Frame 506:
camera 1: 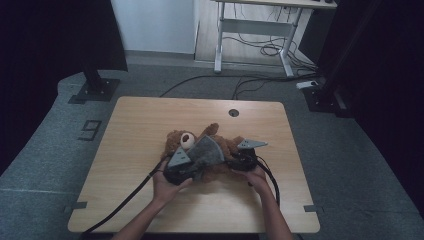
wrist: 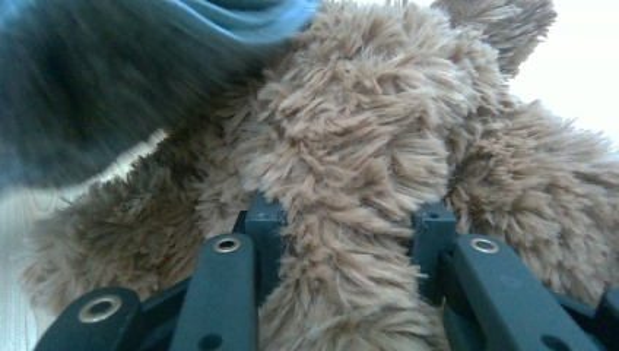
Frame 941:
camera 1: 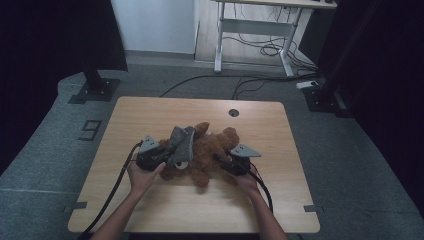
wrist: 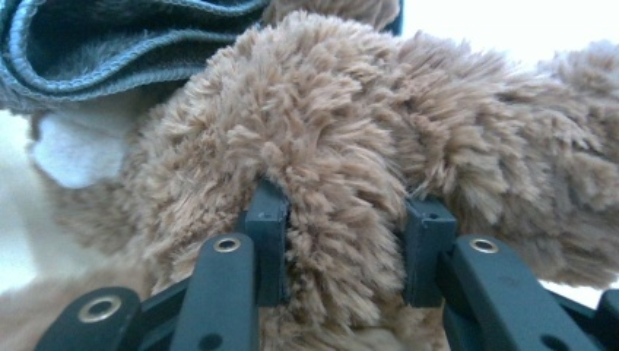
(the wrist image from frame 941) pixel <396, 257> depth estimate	3 inches
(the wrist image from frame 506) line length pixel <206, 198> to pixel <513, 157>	4 inches
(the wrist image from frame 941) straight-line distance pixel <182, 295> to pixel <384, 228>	2 inches
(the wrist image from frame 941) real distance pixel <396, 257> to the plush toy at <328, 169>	1 inch
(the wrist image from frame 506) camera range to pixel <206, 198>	4 inches
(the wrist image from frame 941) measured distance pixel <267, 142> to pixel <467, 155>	2 inches
